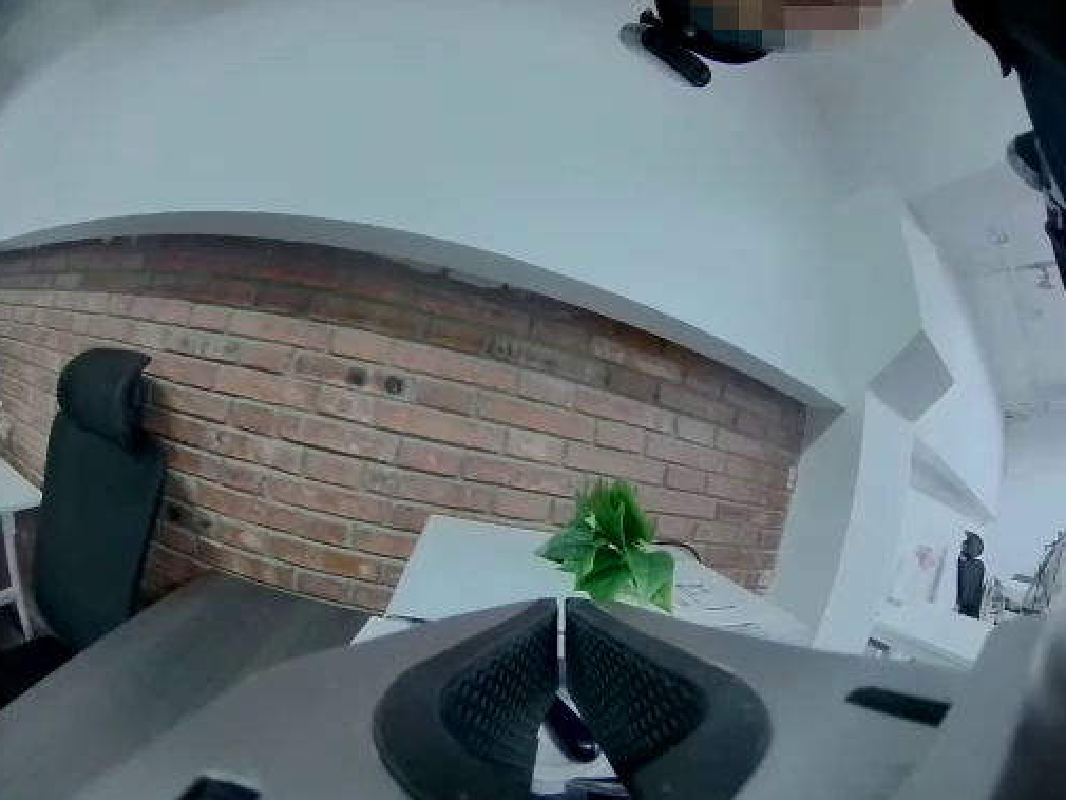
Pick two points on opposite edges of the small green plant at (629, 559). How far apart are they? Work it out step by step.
Real span ≈ 13.3 cm
Edge pixels: (576, 514), (671, 594)
Span in the image = √((671 - 576)² + (594 - 514)²) = 124 px
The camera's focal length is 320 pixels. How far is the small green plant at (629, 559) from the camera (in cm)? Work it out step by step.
Distance = focal length · real span / span in the image = 320 · 13.3 / 124 = 34.3 cm
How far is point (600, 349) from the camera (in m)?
0.638
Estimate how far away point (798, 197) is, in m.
0.640
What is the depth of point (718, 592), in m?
0.363
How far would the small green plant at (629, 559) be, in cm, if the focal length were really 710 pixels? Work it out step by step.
Distance = focal length · real span / span in the image = 710 · 13.3 / 124 = 76.2 cm
